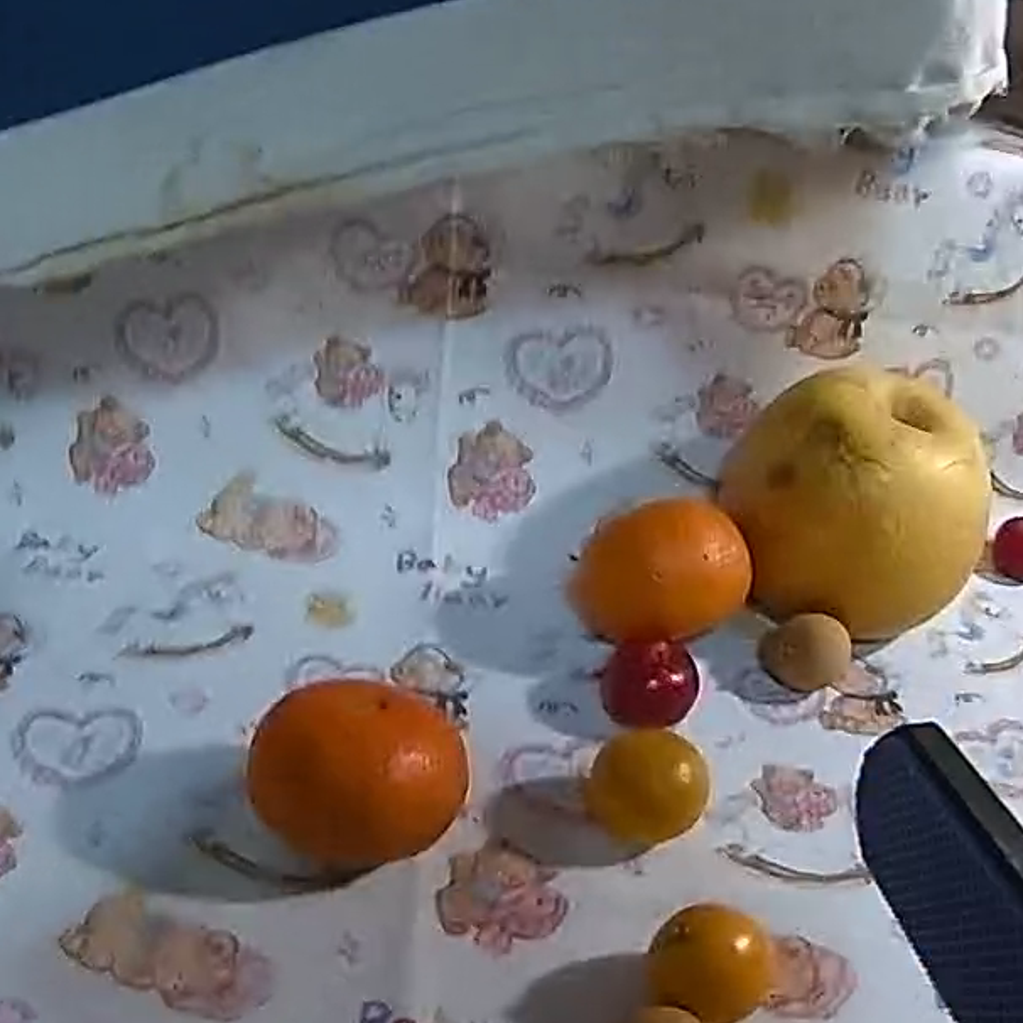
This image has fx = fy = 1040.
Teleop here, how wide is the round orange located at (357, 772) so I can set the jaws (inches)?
2.0 in.
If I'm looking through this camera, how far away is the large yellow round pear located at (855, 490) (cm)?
27.8 cm.
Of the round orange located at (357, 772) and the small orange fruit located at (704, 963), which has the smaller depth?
The small orange fruit.
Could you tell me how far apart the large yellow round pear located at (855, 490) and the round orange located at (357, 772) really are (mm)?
163 mm.
